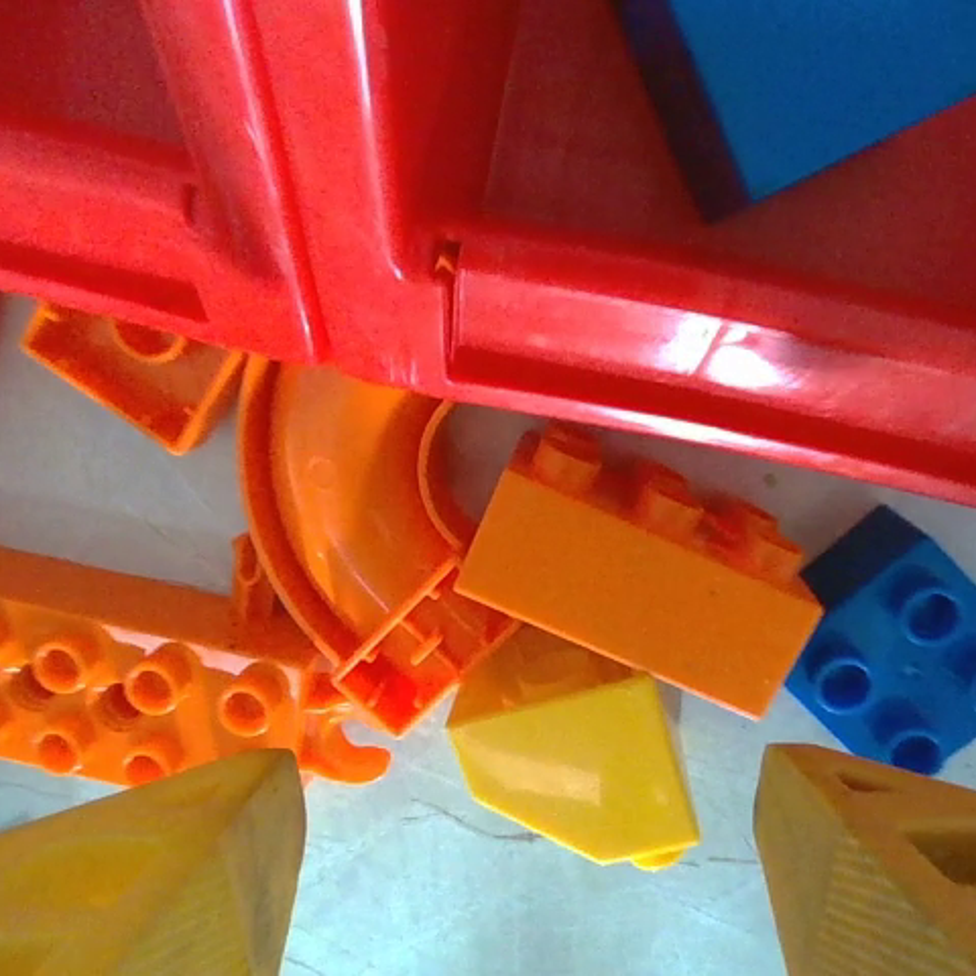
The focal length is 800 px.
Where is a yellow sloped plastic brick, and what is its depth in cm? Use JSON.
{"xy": [576, 743], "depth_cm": 11.6}
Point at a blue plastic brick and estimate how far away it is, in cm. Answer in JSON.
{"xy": [810, 72], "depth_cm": 8.9}
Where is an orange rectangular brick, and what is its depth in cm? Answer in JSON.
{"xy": [639, 580], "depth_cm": 11.0}
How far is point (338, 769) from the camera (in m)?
0.14
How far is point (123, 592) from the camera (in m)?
0.14
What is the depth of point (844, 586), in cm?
12.4
